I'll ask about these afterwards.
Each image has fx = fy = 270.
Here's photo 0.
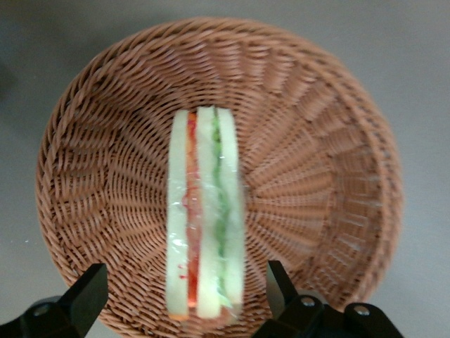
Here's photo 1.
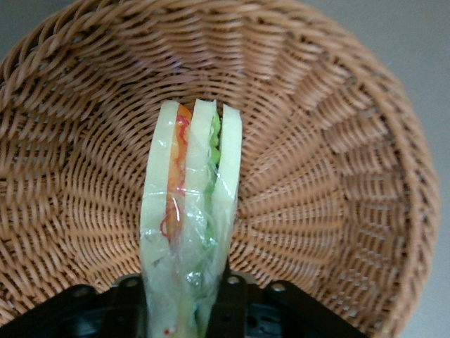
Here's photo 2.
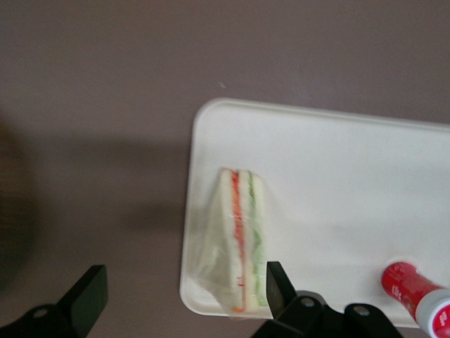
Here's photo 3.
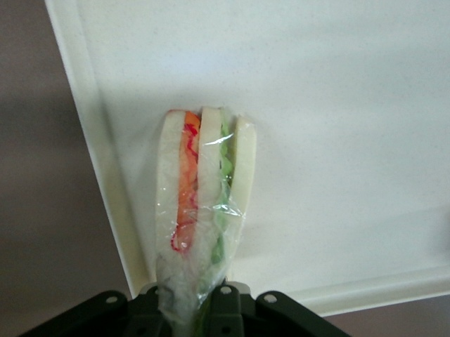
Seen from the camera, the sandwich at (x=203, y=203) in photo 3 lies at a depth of 13.4 cm.
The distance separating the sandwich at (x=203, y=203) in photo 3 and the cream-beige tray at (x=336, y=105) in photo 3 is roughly 11.4 cm.
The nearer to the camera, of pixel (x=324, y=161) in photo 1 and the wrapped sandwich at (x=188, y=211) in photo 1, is the wrapped sandwich at (x=188, y=211) in photo 1.
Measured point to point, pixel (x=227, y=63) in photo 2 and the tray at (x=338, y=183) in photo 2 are 19.8 cm apart.
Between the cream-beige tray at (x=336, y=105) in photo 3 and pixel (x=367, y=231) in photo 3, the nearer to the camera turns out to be the cream-beige tray at (x=336, y=105) in photo 3.
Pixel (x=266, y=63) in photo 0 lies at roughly 20.6 cm from the camera.
